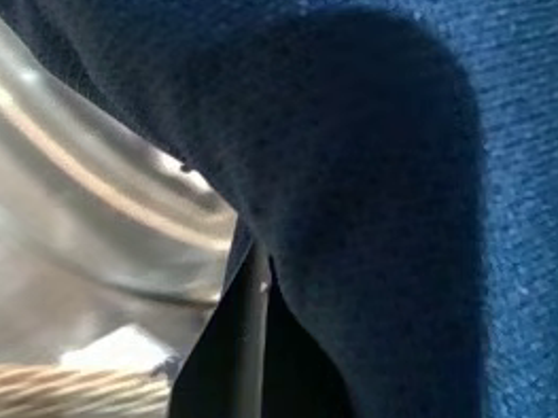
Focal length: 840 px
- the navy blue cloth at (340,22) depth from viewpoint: 5.8 cm
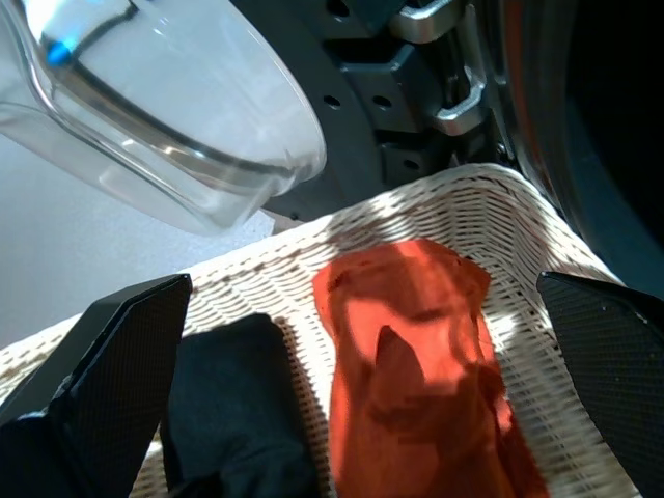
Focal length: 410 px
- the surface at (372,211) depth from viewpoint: 24.3 cm
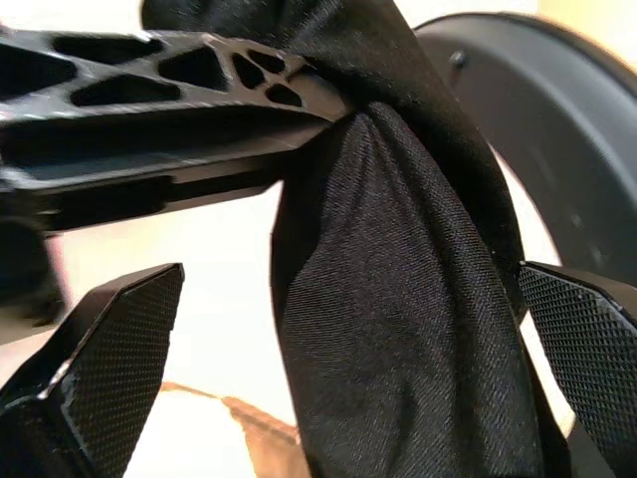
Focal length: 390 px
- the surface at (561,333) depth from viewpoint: 8.4 cm
